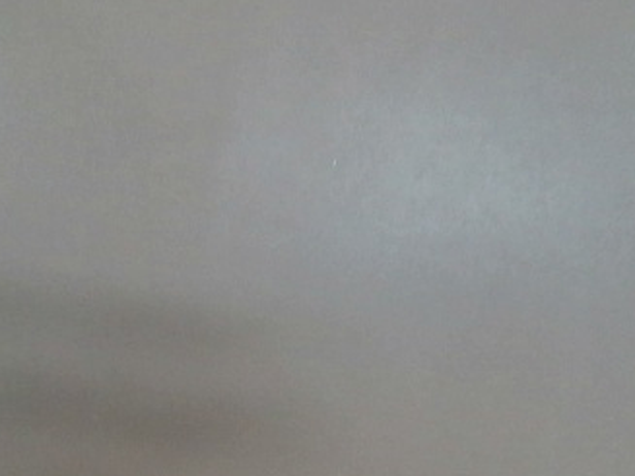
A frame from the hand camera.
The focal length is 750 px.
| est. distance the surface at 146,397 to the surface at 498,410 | 28.2 cm. |
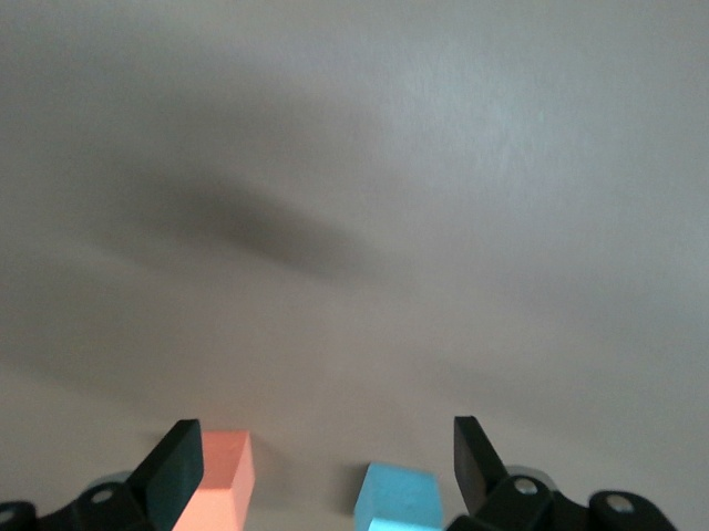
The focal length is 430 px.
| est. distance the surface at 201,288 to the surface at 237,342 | 5.1 cm. |
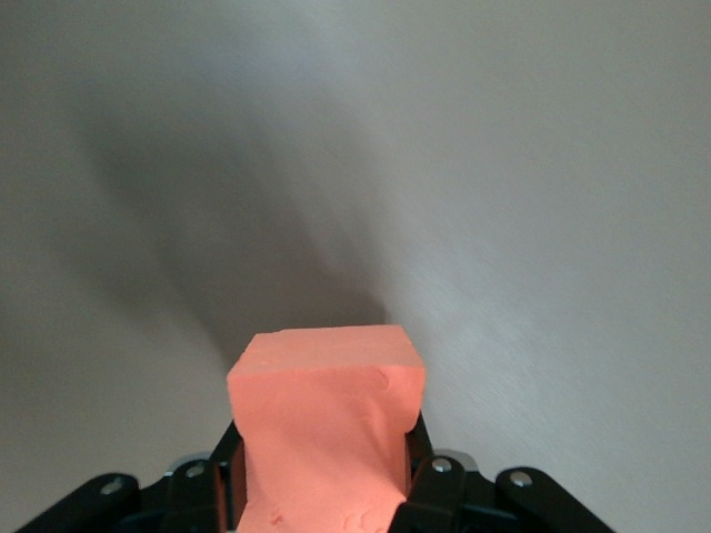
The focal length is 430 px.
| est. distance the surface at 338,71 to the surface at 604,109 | 12.1 cm. |
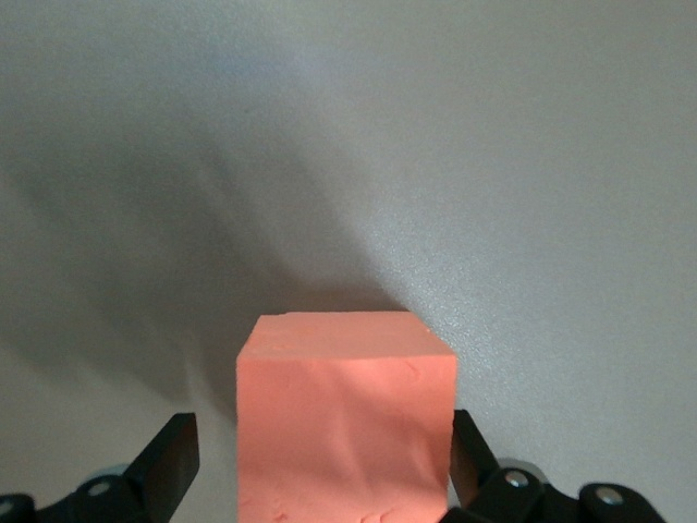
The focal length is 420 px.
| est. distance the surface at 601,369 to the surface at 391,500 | 12.2 cm. |
